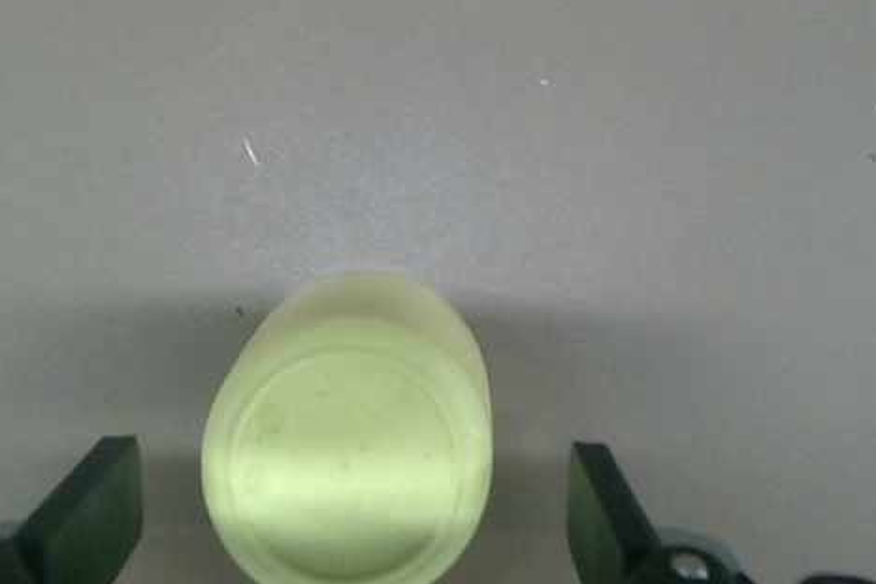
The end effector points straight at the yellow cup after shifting 0.0 cm left and 1.8 cm up.
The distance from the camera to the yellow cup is 13.2 cm.
